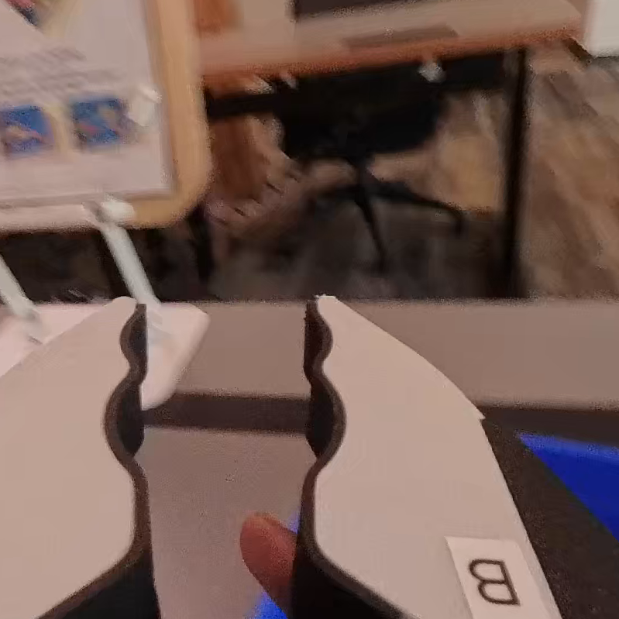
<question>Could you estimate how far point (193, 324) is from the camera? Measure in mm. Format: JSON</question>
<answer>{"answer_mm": 609}</answer>
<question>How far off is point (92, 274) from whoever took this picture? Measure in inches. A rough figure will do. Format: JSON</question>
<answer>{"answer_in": 94}</answer>
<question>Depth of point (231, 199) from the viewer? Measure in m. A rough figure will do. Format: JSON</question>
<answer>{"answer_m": 2.97}</answer>
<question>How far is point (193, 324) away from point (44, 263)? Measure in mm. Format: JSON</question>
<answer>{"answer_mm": 2206}</answer>
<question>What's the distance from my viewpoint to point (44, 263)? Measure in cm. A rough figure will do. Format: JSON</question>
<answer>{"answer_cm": 255}</answer>
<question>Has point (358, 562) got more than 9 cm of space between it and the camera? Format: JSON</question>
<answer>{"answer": false}</answer>
